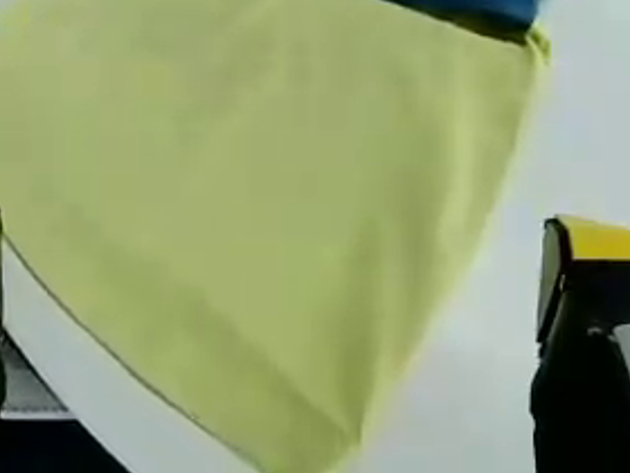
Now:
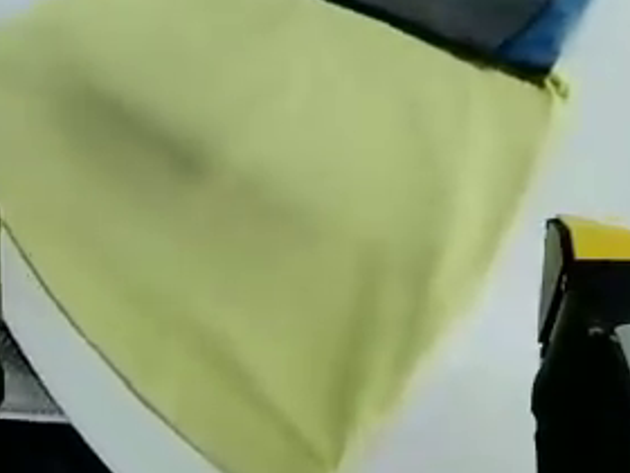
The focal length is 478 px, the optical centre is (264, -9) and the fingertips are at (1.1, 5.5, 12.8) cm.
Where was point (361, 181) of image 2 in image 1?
[349, 148]
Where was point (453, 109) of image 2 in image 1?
[436, 72]
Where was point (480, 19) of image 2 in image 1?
out of view
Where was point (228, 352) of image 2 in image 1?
[232, 332]
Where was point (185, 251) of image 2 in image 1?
[178, 230]
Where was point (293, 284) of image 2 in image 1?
[290, 257]
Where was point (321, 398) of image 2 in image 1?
[332, 372]
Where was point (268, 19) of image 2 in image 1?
out of view
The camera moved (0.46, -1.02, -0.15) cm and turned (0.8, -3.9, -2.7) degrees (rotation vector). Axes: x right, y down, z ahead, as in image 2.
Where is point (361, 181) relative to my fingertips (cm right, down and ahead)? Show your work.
In image 1: (349, 148)
Lens distortion: too large to triangulate
Estimated depth ≈ 19.5 cm
Right of the camera ≈ 4.2 cm
Down from the camera ≈ 8.3 cm
From the fingertips = (right, down, depth) - fingertips = (4.2, 8.3, 19.5) - (1.1, 5.5, 12.8) = (3.1, 2.8, 6.7) cm
Between the fingers? no
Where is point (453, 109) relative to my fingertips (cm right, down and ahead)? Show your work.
In image 1: (436, 72)
Lens distortion: too large to triangulate
Estimated depth ≈ 21.8 cm
Right of the camera ≈ 9.3 cm
Down from the camera ≈ 5.8 cm
From the fingertips = (right, down, depth) - fingertips = (9.3, 5.8, 21.8) - (1.1, 5.5, 12.8) = (8.2, 0.3, 9.0) cm
Between the fingers? no
